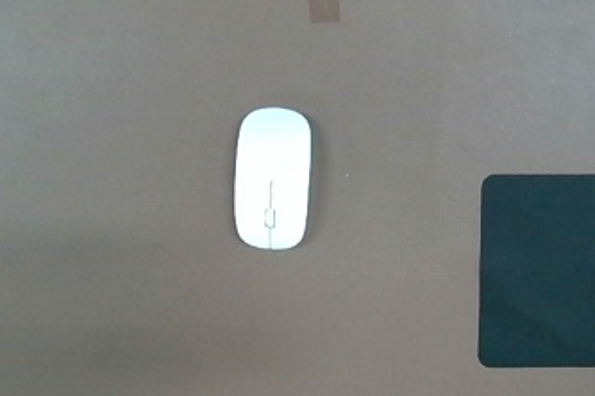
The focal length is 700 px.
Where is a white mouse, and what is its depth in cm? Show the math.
Pixel: (272, 148)
Edges: (272, 107), (272, 248)
Span in pixels = 248 - 107 = 141 px
Real span: about 11.2 cm
Distance = focal length * real span / span in pixels = 700 * 11.2 / 141 = 55.6 cm
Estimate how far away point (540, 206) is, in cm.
56.3
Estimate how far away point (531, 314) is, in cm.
57.3
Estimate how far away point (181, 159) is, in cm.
55.7
